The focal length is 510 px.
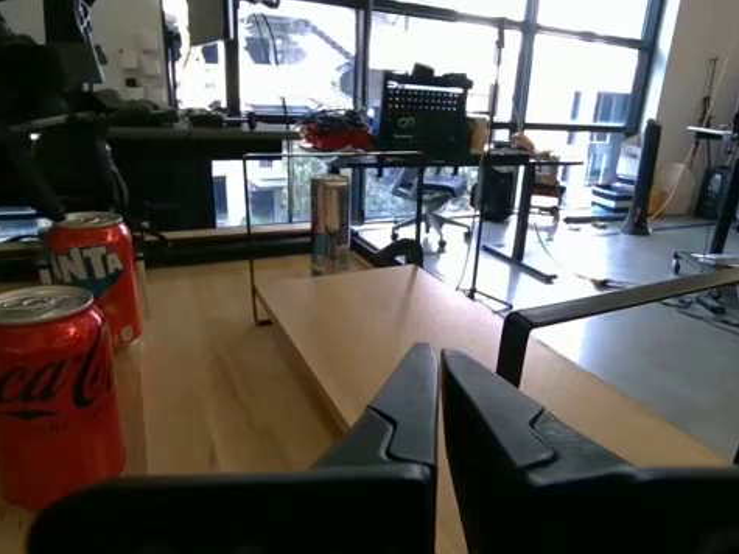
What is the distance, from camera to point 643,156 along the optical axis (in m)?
4.624

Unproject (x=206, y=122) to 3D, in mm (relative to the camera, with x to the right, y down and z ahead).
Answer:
(-376, -359, 1198)

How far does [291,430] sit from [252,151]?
0.902 m

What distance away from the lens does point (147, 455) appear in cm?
36.0

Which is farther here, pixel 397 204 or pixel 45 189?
pixel 397 204

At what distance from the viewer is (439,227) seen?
3992mm

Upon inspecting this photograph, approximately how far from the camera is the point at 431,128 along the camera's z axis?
8.609 feet

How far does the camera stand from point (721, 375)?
220.9 centimetres

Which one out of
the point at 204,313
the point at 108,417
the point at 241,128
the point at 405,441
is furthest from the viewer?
the point at 241,128

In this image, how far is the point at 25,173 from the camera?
16.44 inches

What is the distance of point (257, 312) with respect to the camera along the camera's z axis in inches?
23.42

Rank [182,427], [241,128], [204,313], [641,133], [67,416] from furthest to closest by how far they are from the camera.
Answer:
1. [641,133]
2. [241,128]
3. [204,313]
4. [182,427]
5. [67,416]

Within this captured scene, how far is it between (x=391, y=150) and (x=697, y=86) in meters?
3.980

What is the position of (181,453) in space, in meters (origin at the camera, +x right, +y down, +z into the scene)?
(-0.132, 0.125, 0.363)

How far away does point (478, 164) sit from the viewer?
285.9 cm

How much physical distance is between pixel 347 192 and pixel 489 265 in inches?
120.17

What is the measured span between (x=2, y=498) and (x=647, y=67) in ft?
19.092

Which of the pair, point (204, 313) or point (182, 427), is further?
point (204, 313)

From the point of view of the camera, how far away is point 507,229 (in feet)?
14.027

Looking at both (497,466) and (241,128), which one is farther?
(241,128)

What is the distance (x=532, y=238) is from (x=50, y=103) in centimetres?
419.8

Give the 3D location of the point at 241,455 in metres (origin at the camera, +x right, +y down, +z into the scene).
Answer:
(-0.090, 0.127, 0.364)

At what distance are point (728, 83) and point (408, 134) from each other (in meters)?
4.197
